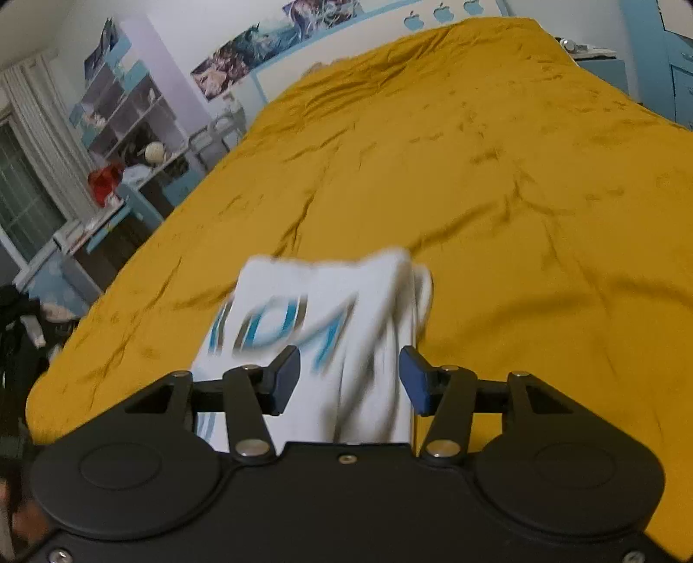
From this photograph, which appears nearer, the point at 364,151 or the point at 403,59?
the point at 364,151

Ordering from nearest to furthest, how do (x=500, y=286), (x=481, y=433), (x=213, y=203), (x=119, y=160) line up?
(x=481, y=433)
(x=500, y=286)
(x=213, y=203)
(x=119, y=160)

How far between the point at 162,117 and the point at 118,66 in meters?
0.561

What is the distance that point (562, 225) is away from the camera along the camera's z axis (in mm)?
254

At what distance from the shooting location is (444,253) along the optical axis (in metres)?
0.306

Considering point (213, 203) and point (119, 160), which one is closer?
point (213, 203)

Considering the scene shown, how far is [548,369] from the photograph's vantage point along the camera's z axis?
170 mm

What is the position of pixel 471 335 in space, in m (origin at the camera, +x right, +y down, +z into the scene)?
(0.086, 0.039, 0.217)

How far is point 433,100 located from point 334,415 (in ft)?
2.906

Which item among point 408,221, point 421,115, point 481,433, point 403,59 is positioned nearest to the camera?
point 481,433

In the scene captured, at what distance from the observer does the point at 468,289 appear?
253 mm

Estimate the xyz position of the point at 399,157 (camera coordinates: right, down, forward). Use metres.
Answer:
(0.087, -0.225, 0.546)

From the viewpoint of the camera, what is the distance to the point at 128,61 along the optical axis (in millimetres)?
1352

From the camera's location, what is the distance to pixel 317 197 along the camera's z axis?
1.902 feet

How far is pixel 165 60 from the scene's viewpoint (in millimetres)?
1530

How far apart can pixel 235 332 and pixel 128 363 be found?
1.028ft

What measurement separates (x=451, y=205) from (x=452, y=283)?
132 millimetres

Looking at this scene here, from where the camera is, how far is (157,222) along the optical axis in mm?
1259

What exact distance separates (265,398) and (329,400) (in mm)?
117

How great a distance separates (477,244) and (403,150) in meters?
0.346

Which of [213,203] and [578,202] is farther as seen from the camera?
[213,203]

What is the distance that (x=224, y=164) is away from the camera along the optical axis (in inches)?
51.82

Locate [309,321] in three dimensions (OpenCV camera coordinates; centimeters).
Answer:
(-3.6, 3.5, 27.8)
